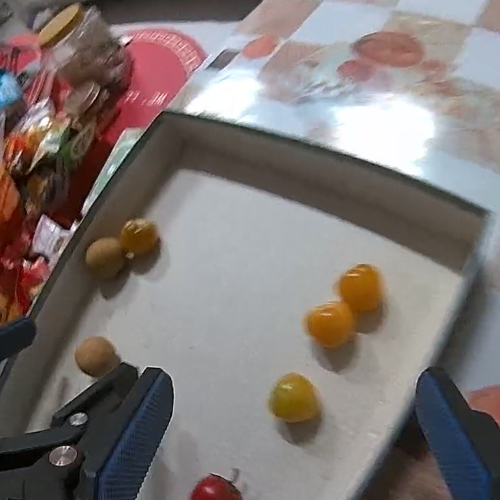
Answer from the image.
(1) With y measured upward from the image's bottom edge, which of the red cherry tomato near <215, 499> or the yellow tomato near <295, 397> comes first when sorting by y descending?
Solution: the yellow tomato
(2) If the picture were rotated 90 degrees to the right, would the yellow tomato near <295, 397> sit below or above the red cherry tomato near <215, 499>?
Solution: below
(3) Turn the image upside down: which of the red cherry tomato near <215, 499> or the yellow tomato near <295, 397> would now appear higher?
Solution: the red cherry tomato
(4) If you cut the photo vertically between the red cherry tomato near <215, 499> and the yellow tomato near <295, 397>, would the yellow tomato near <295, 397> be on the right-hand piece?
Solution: yes
